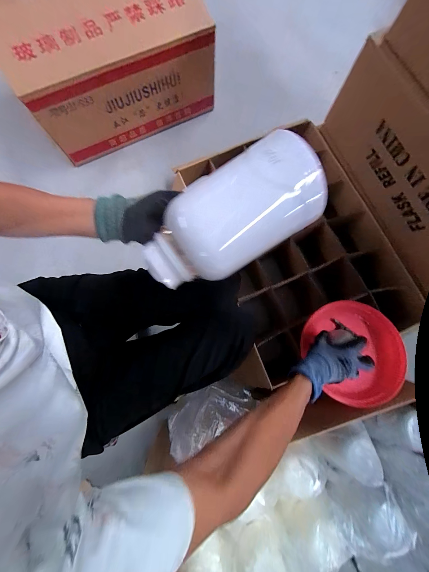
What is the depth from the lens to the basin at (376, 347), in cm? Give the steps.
Edge pixels: (353, 300), (353, 407)
Physical span across the view ≈ 25.8 cm
Apparent span = 407 - 300 = 107 px
Focal length ≈ 200 px
Distance from the camera = focal length · physical span / apparent span = 200 · 25.8 / 107 = 48.2 cm
